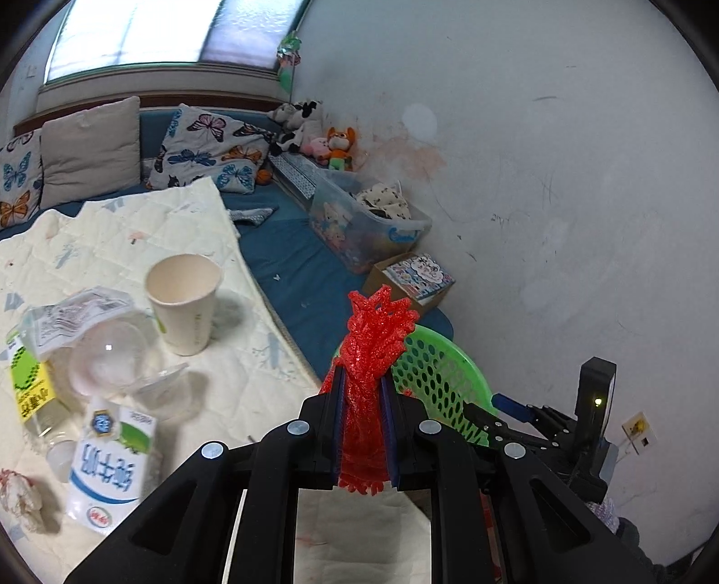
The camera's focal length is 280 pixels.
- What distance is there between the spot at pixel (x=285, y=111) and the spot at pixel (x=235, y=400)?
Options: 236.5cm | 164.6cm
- 164.6cm
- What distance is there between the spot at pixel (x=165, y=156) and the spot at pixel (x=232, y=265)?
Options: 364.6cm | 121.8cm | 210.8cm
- 121.8cm
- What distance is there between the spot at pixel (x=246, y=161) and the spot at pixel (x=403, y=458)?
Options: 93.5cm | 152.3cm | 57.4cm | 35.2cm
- 152.3cm
